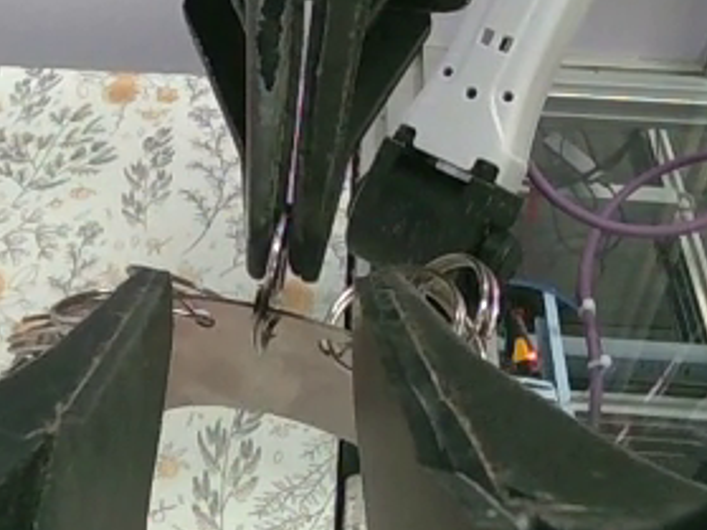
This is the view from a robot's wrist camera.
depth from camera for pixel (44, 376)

The estimated depth of pixel (44, 376) from the camera is 9.8 cm.

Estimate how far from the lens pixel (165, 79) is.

The distance between the lens and pixel (165, 79) is 79.3 cm.

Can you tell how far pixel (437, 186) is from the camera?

The estimated depth of pixel (437, 186) from the camera is 50.5 cm.

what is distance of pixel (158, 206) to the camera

From the lens, pixel (158, 206) is about 69.2 cm away.

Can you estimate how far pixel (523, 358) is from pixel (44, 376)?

Pixel (44, 376) and pixel (523, 358) sit about 54.4 cm from each other.

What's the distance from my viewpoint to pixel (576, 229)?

The range from the camera to pixel (576, 229) is 70.2 cm.

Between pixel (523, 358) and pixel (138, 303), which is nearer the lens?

When pixel (138, 303) and pixel (523, 358) are compared by distance to the camera, the closer is pixel (138, 303).

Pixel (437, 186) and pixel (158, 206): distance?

Going straight from pixel (437, 186) to pixel (158, 206) covers 26.0 cm.

